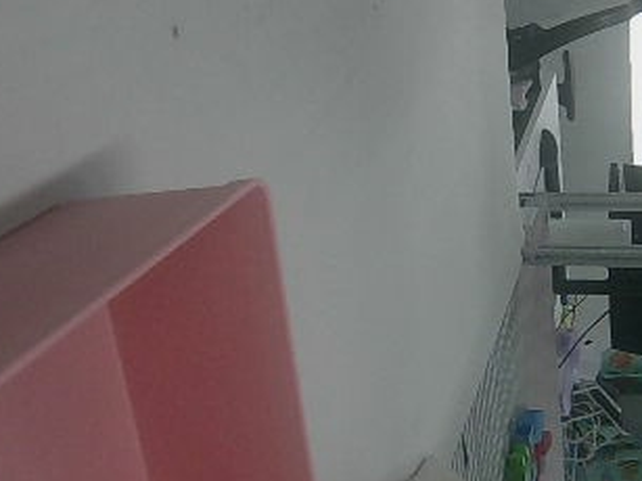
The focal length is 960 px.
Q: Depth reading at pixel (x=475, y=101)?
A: Approximately 132.0 cm.
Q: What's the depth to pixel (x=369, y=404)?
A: It's 91.9 cm away.
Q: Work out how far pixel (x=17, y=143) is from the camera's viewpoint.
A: 45.9 cm, roughly.
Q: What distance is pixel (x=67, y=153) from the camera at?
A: The camera is 49.3 cm from pixel (x=67, y=153).
